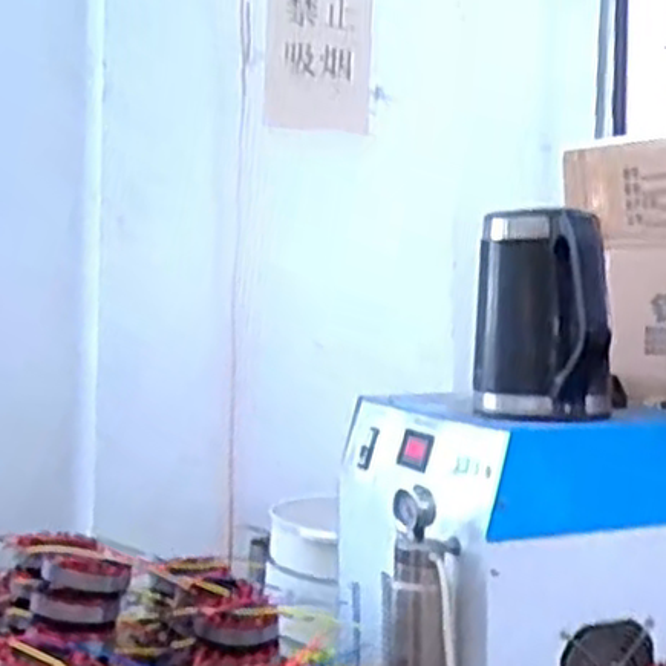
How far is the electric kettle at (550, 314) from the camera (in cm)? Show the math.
Opposite edges: (542, 208), (542, 419)
True size ≈ 22.3 cm
Size in the image = 419 - 208 = 211 px
Focal length ≈ 1030 px
Distance = focal length · true size / size in the image = 1030 · 22.3 / 211 = 108.9 cm
